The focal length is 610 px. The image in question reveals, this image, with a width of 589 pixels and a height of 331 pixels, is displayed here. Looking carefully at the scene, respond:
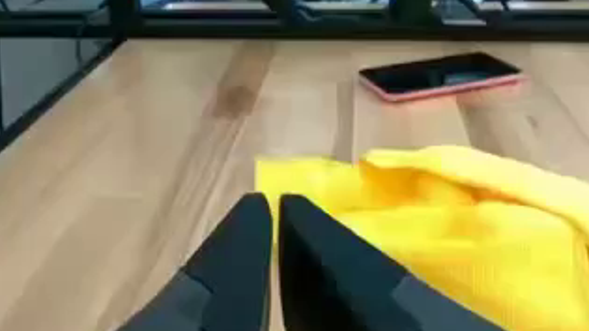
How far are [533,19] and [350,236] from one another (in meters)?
0.724

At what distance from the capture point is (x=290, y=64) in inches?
26.12

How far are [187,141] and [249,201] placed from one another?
0.409 meters

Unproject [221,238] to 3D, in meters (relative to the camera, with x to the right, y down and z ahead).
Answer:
(-0.011, 0.010, 0.088)

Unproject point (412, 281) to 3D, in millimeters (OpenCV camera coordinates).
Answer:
(14, 14, 76)

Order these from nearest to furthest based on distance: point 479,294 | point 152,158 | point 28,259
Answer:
1. point 479,294
2. point 28,259
3. point 152,158

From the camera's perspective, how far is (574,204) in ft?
1.049

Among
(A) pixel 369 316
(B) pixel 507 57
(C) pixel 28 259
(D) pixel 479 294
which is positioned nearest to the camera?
(A) pixel 369 316

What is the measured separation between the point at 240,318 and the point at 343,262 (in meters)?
0.020

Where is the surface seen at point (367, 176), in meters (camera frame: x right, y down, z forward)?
(0.043, 0.006, 0.384)

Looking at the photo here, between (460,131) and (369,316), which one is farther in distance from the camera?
(460,131)

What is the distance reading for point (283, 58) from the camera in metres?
0.683

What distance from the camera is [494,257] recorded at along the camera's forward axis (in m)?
0.289

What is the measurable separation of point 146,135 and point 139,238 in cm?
15.3

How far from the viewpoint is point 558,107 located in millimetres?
558

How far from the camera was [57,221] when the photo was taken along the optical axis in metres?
0.399

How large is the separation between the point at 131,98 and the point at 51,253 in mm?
250

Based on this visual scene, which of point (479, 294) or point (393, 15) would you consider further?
point (393, 15)

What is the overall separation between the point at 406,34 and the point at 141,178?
0.406m

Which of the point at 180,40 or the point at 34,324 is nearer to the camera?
the point at 34,324

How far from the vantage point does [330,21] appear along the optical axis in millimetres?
734

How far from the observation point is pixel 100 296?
1.111 ft

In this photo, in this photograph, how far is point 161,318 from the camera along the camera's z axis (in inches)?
2.51
